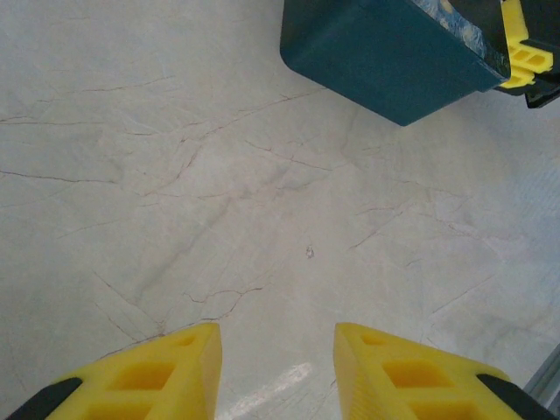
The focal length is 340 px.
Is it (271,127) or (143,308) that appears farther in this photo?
(271,127)

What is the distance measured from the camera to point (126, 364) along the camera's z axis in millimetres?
70

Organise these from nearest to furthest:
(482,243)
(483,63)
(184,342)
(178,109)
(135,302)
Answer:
(184,342) < (135,302) < (178,109) < (483,63) < (482,243)

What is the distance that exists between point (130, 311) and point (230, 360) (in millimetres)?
50

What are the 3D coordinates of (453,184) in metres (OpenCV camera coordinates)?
(0.151, -0.023, 0.288)

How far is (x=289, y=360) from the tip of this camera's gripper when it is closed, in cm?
8.8

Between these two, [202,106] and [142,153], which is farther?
[202,106]

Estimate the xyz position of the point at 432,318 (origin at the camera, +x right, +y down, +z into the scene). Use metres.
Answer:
(0.109, 0.074, 0.237)

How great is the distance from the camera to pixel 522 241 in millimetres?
334

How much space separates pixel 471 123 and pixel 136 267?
0.328 meters

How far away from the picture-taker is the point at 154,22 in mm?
172

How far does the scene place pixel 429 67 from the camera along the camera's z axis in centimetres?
20.2

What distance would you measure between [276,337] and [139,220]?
3.39 inches

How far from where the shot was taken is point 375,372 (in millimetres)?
65

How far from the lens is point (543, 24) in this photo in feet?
0.759

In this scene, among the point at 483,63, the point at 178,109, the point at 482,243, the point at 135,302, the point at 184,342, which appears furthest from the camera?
the point at 482,243

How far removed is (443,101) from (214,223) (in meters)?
0.177

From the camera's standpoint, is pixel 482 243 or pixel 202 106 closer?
pixel 202 106

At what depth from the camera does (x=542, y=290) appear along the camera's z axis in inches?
13.12

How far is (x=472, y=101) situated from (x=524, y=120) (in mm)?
116

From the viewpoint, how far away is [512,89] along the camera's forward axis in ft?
0.910

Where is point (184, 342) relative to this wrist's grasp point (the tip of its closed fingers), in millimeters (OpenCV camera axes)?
(-22, -5, -13)

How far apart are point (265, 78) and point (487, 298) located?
24.7 cm

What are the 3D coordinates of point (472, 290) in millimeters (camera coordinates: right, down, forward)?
(157, 63, 270)

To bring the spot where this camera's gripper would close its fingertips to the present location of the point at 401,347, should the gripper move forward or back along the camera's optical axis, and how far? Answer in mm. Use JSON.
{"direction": "back", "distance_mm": 18}

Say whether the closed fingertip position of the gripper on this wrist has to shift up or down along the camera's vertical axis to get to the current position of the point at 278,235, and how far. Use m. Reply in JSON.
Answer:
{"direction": "up", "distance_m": 0.022}

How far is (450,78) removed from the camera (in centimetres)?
20.8
